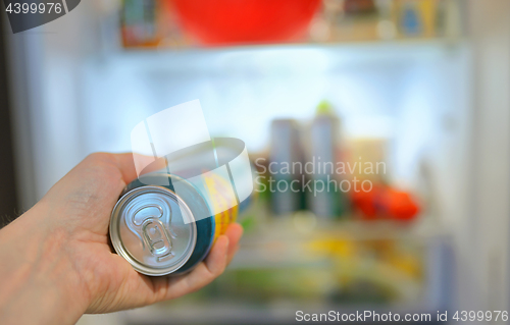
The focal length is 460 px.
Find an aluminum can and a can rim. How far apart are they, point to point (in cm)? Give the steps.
Aluminum can: at (168, 222), depth ≈ 28.2 cm
Can rim: at (126, 253), depth ≈ 29.5 cm
Difference in the image plane ≈ 3.6 cm
Depth difference = 29.5 − 28.2 = 1.3 cm
Distance = √(difference in the image plane² + depth difference²) = √(3.6² + 1.3²) = 3.8 cm
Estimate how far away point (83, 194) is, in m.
0.303
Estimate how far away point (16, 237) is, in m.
0.280
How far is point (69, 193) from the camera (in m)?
0.302
